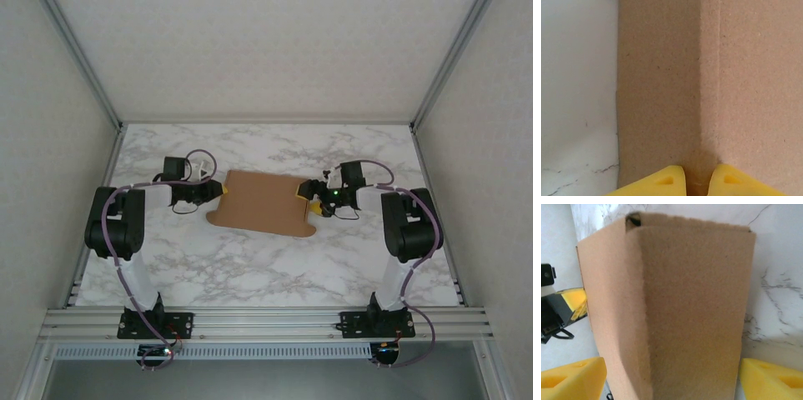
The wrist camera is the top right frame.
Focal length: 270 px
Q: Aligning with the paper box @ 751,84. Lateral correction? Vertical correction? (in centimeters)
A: right 2.1 centimetres; up 2.5 centimetres
